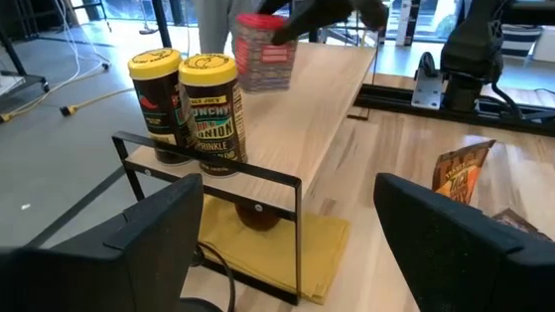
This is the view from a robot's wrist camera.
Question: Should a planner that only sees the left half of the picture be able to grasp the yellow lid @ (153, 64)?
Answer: Yes

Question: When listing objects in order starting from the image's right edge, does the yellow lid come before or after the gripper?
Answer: After

